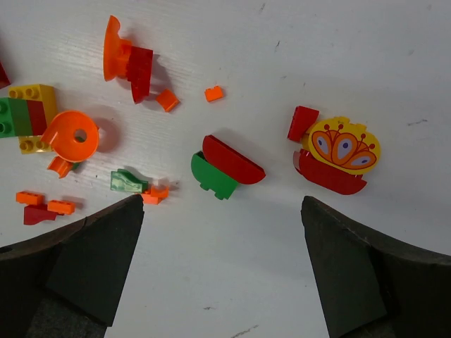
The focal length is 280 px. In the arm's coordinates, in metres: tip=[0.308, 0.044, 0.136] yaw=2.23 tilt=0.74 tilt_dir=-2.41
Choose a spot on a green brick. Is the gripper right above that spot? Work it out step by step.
Green brick: at (15, 117)
Going straight down, the gripper lands at: (233, 173)
Error right in the image ~ -0.177 m
Error up in the image ~ 0.047 m
Image right, in the arm's axes = (cos(yaw), sin(yaw)) = (cos(2.23), sin(2.23)) = (-0.612, 0.790)
Image up, in the arm's axes = (-sin(yaw), cos(yaw)) = (-0.790, -0.612)
Move = error right * image right + error up * image up = -0.177 * (-0.612, 0.790) + 0.047 * (-0.790, -0.612) = (0.071, -0.169) m
Goal = tip + move = (0.308, 0.044) + (0.071, -0.169) = (0.379, -0.125) m
Length of the move = sqrt(0.071**2 + (-0.169)**2) = 0.183 m
Lined up (within 0.02 m)? 0.183 >= 0.02, so no
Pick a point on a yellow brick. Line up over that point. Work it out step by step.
Yellow brick: at (43, 93)
Going straight down, the gripper lands at: (233, 173)
Error right in the image ~ -0.180 m
Error up in the image ~ 0.071 m
Image right, in the arm's axes = (cos(yaw), sin(yaw)) = (cos(2.23), sin(2.23)) = (-0.612, 0.790)
Image up, in the arm's axes = (-sin(yaw), cos(yaw)) = (-0.790, -0.612)
Move = error right * image right + error up * image up = -0.180 * (-0.612, 0.790) + 0.071 * (-0.790, -0.612) = (0.054, -0.186) m
Goal = tip + move = (0.308, 0.044) + (0.054, -0.186) = (0.362, -0.142) m
Length of the move = sqrt(0.054**2 + (-0.186)**2) = 0.194 m
Lined up already (within 0.02 m)? 0.194 >= 0.02, so no
